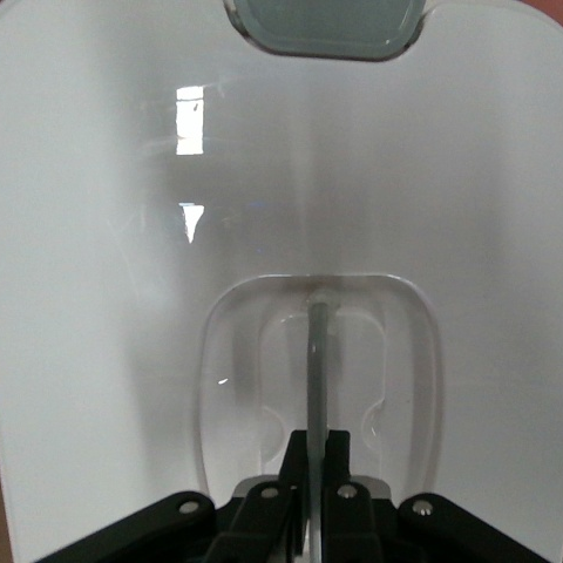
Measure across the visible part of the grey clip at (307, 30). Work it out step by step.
Real span ≈ 6.5 cm
Edge pixels: (238, 30), (416, 30)
Span in pixels = 416 - 238 = 178 px
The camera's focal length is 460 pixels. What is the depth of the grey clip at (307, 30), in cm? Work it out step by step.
Depth = focal length * real span / span in pixels = 460 * 6.5 / 178 = 16.8 cm
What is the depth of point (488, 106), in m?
0.175
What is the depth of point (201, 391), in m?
0.187
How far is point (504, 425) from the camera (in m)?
0.204
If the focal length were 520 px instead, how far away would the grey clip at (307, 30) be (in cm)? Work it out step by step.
Depth = focal length * real span / span in pixels = 520 * 6.5 / 178 = 19.0 cm
